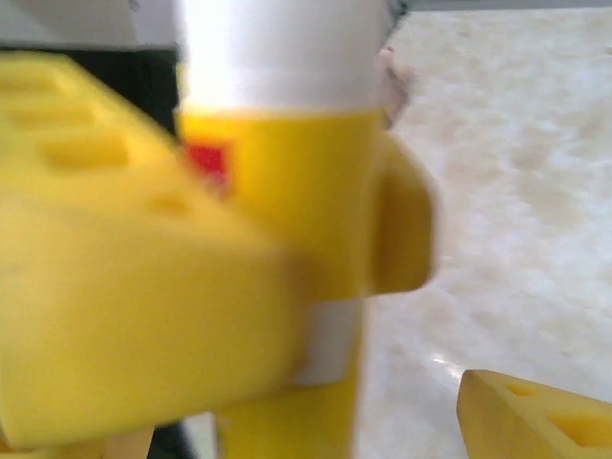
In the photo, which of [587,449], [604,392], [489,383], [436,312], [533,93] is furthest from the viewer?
[533,93]

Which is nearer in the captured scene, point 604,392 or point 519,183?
point 604,392

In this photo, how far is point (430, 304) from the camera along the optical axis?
409 millimetres

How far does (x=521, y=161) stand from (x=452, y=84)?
174mm

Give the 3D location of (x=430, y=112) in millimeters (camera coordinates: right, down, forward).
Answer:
(165, -155, 545)

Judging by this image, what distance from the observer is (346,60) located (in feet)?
0.14

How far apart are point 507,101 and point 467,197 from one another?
0.433ft

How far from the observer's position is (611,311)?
314 mm

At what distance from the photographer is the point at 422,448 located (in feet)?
1.14

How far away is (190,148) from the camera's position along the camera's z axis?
46mm

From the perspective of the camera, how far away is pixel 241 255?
0.125 feet

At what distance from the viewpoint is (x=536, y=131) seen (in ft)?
1.42

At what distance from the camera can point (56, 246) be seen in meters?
0.04

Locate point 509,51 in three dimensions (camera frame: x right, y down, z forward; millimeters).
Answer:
(255, -223, 513)

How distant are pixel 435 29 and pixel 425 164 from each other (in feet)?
0.86

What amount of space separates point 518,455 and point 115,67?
0.376ft

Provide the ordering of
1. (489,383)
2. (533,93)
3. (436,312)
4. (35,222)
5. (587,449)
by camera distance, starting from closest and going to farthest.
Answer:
(35,222) < (587,449) < (489,383) < (436,312) < (533,93)

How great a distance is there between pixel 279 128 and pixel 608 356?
0.36m

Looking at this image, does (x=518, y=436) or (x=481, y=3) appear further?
(x=481, y=3)

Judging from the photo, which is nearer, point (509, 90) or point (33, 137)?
point (33, 137)

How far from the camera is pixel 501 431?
75 mm

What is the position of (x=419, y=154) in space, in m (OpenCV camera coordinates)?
(0.144, -0.095, 0.519)

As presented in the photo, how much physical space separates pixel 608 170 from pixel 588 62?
14.3 cm
